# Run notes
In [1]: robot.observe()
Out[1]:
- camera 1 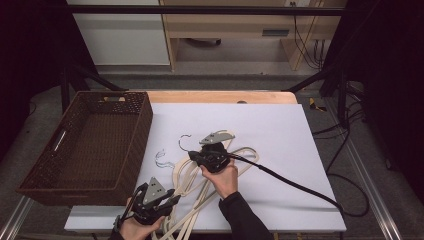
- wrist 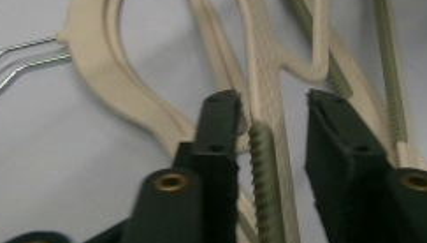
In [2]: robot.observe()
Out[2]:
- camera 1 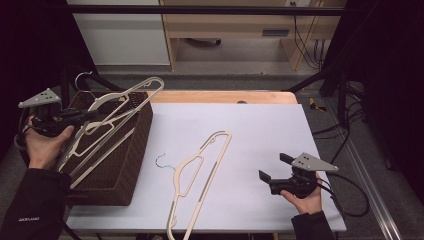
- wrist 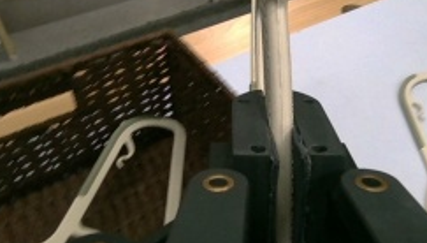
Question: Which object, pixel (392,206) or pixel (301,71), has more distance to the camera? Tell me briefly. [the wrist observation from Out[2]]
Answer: Ranking pixel (392,206) and pixel (301,71) by depth, the farther comes out as pixel (301,71).

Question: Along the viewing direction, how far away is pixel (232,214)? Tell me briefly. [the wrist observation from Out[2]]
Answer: The distance between the lens and pixel (232,214) is 6.4 cm.

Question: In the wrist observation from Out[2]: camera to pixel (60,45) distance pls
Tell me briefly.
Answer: Seen from the camera, pixel (60,45) lies at a depth of 144.4 cm.

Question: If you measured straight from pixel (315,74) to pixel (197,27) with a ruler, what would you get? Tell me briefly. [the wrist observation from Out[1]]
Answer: Taking depth into account, pixel (315,74) and pixel (197,27) are 6.8 cm apart.

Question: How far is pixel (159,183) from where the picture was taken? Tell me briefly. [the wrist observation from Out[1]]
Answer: Measured from the camera, pixel (159,183) is 7.3 cm away.

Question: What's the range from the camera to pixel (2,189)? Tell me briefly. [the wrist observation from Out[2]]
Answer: The camera sees pixel (2,189) at a depth of 33.5 cm.

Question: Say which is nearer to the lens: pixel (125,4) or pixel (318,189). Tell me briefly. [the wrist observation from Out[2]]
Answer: Between pixel (318,189) and pixel (125,4), the nearer to the camera turns out to be pixel (318,189).

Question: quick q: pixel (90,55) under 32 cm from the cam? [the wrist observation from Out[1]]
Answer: Yes.

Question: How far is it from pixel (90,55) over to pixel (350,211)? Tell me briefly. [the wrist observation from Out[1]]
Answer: The distance of pixel (90,55) from pixel (350,211) is about 15.6 cm.

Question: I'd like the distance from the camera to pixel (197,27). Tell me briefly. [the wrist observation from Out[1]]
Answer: The estimated depth of pixel (197,27) from the camera is 20.3 cm.

